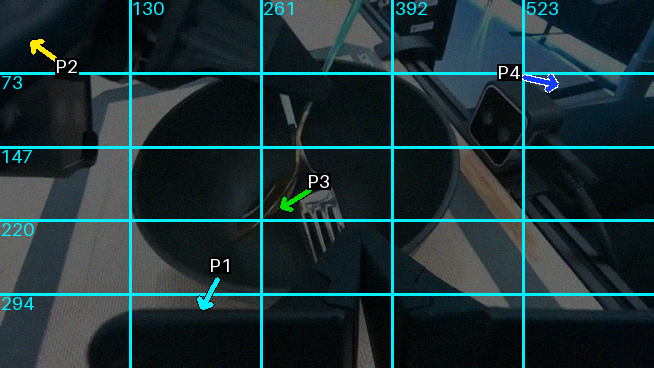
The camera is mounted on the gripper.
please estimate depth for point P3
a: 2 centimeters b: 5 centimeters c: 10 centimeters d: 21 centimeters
d

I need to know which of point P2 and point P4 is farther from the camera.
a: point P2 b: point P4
b

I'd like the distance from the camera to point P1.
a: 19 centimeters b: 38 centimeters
a

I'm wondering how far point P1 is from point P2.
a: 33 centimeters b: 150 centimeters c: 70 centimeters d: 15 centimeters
d

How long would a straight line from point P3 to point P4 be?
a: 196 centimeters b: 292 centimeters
a

